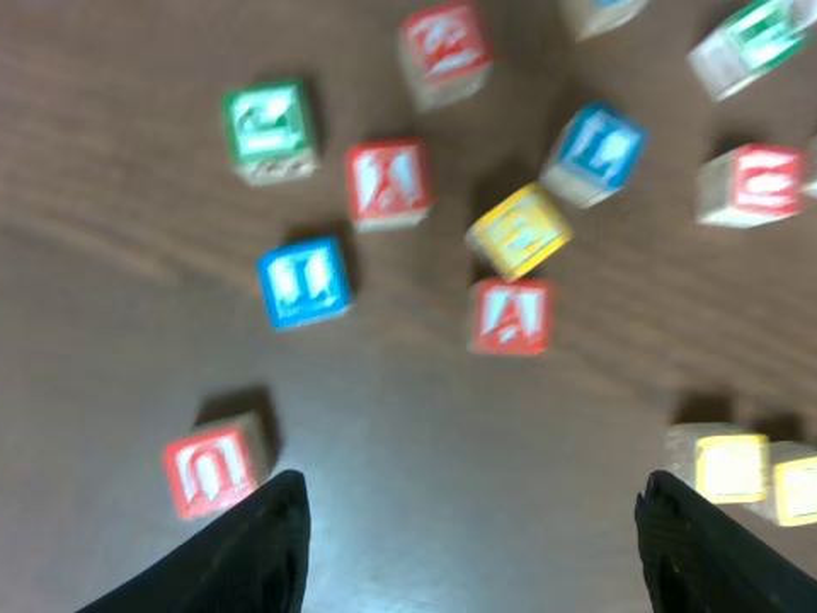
Q1. Suppose the blue-lettered wooden cube at pixel <302, 269> were carried across to the other side of the gripper. Would the gripper then be to the left of it, as the camera sees it?
A1. yes

Q2. To help someone find the yellow picture cube at pixel <518, 235>, should I tell them to look right of the blue-lettered wooden cube at pixel <302, 269> in the image?
A2. yes

